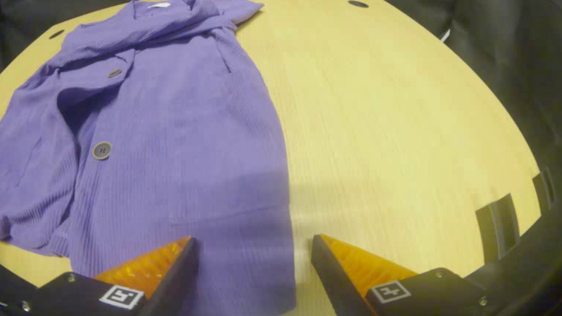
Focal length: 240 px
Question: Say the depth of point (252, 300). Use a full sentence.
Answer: Point (252, 300) has a depth from the camera of 12.3 cm.

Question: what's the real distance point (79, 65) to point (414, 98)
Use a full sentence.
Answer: From point (79, 65) to point (414, 98) it is 47.0 cm.

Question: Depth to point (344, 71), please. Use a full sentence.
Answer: The z-distance from the camera to point (344, 71) is 26.4 cm.

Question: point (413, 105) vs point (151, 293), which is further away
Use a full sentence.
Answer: Of point (413, 105) and point (151, 293), the one sitting further away is point (413, 105).

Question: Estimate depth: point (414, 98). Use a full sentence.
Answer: The camera depth at point (414, 98) is 24.8 cm.

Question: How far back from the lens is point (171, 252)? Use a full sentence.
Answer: The picture puts point (171, 252) at a depth of 11.6 cm.

